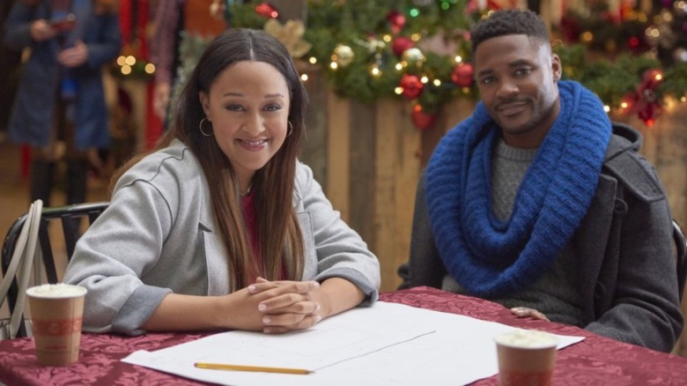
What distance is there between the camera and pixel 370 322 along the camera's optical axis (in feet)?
5.61

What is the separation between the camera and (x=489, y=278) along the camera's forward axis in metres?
2.44

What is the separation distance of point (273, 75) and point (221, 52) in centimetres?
12

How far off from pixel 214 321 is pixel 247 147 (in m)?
0.43

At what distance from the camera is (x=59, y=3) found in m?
5.00

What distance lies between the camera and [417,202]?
2732 millimetres

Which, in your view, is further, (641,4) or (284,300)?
(641,4)

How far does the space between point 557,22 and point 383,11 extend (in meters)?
3.09

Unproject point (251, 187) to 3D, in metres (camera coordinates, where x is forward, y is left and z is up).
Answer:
(2.05, 0.20, 0.01)

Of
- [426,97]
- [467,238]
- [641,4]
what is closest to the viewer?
[467,238]

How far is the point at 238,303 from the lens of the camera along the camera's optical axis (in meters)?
1.64

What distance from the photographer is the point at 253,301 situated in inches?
64.3

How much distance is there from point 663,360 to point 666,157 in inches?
75.2

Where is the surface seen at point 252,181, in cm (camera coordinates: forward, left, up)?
(206, 20, 2)

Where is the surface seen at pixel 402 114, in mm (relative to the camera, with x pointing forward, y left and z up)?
(3861, -235, 316)

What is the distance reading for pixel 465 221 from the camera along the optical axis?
2.54m

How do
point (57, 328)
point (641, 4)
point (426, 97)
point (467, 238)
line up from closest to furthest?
point (57, 328) → point (467, 238) → point (426, 97) → point (641, 4)

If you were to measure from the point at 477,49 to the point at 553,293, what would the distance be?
0.65 metres

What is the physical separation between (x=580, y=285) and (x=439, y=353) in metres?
0.95

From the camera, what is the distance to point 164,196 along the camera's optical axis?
1.83m

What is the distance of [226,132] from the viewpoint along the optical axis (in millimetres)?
1919

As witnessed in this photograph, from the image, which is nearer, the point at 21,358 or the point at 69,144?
the point at 21,358
